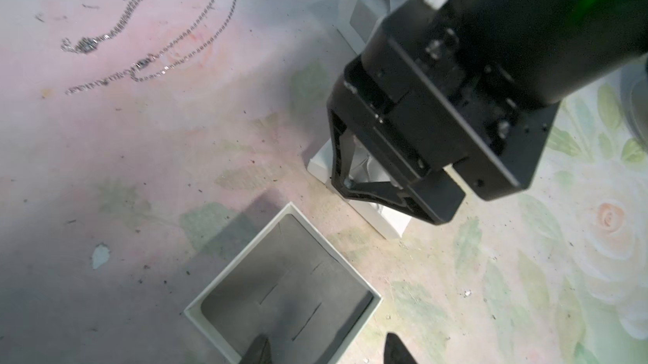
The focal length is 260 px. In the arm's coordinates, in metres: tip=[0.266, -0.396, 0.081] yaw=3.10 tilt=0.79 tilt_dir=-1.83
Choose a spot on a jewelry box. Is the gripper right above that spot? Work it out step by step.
Jewelry box: pixel (333, 350)
Spot straight below the gripper: (308, 319)
Error right in the picture ~ 0.014 m
Error up in the picture ~ -0.014 m
Picture right, in the arm's axes = (cos(yaw), sin(yaw)) = (cos(3.10), sin(3.10)) = (-0.999, 0.042)
Picture up, in the arm's axes = (-sin(yaw), cos(yaw)) = (-0.042, -0.999)
Move = error right * picture right + error up * picture up = 0.014 * (-0.999, 0.042) + (-0.014) * (-0.042, -0.999) = (-0.013, 0.015) m
New position = tip + move = (0.266, -0.396) + (-0.013, 0.015) = (0.253, -0.381) m
Distance to move = sqrt((-0.013)**2 + 0.015**2) = 0.01985 m
Lined up (within 0.02 m)? 0.01985 < 0.02, so yes
